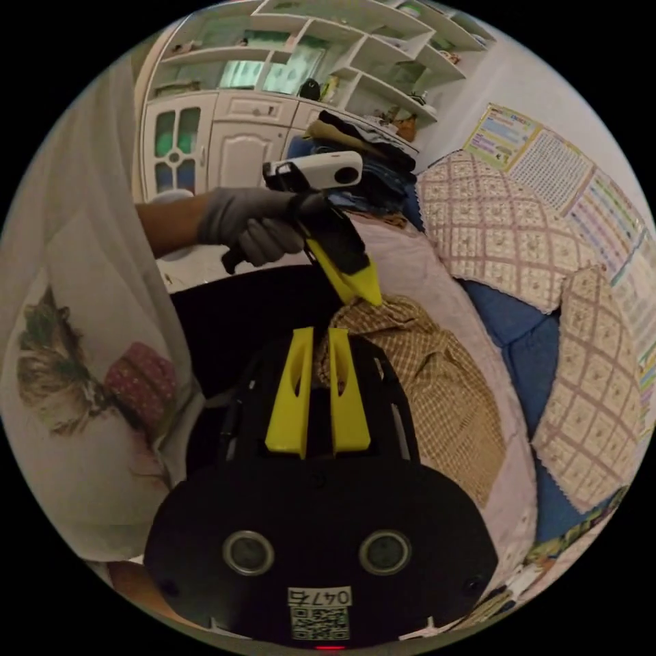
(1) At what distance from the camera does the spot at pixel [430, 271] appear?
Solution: Around 71.4 cm
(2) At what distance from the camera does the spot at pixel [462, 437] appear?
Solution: Around 36.4 cm
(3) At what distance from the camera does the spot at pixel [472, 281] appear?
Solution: Around 70.3 cm
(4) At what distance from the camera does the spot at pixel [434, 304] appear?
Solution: Around 59.4 cm
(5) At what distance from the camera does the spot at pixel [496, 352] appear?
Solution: Around 63.8 cm
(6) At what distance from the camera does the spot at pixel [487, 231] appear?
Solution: Around 63.0 cm
